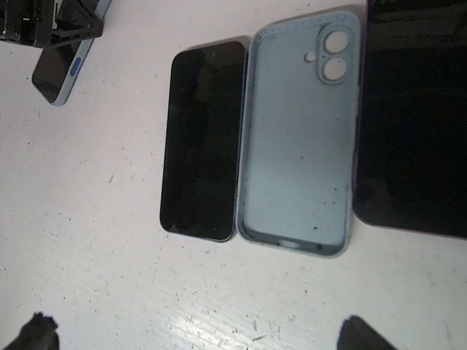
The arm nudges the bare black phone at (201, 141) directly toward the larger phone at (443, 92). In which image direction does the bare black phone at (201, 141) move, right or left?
right
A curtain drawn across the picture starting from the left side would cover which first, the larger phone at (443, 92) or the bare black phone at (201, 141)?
the bare black phone
